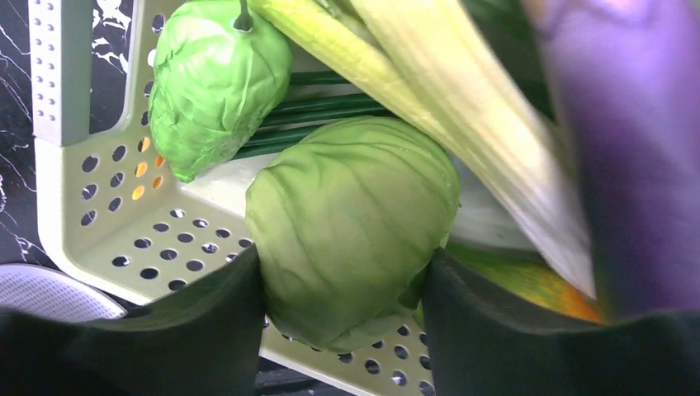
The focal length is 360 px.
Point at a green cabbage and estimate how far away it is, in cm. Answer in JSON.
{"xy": [353, 195], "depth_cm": 10.9}
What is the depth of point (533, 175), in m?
0.121
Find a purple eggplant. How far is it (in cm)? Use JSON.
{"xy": [618, 45], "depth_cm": 7.7}
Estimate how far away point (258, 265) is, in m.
0.122
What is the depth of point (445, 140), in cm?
12.5
